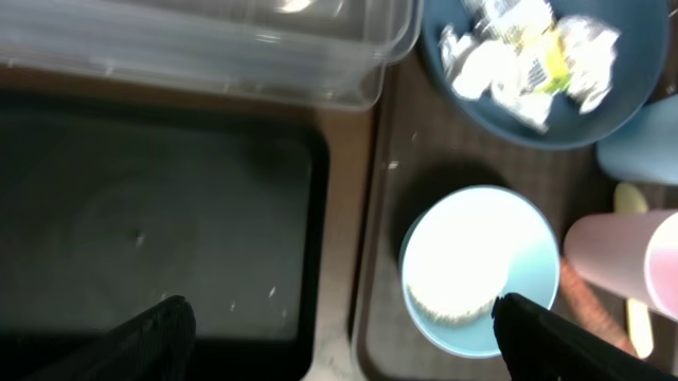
Would the NumPy slice img[:, :img.shape[1] // 2] include the small pale blue cup at 467,340?
=> no
If the gripper slid straight sideways into the small pale blue cup at 467,340, which side of the small pale blue cup at 467,340, as the camera sees it, would not take the hit, right or left?
=> right
